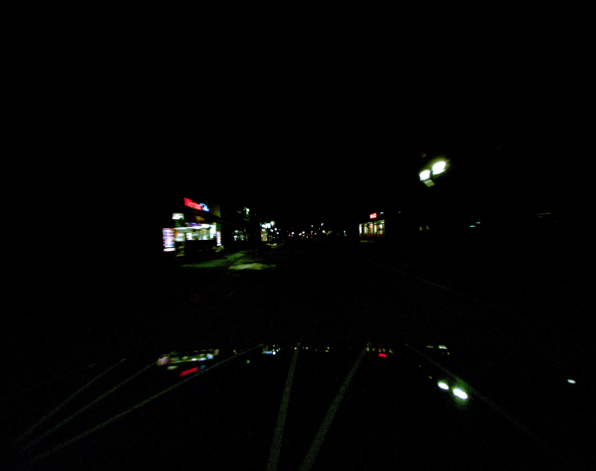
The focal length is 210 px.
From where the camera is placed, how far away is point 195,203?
47.9 feet

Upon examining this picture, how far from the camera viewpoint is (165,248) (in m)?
11.1

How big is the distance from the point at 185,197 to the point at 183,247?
317 centimetres

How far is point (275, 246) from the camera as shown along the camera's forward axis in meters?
24.9

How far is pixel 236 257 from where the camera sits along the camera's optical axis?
1750 cm

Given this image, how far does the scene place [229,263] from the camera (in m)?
13.2

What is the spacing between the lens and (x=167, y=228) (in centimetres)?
1145

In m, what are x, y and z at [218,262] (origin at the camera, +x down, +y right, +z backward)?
(1.65, -5.38, -13.92)

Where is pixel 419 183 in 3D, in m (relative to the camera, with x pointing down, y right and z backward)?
(-5.91, 13.12, -22.76)

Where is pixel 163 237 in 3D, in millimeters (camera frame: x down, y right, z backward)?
(-19, -7198, -11087)

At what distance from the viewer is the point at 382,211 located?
14995 millimetres

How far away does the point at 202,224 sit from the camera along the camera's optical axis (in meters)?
15.7

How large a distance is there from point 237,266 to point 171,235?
4.04 metres

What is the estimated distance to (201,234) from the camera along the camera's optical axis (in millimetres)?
18510
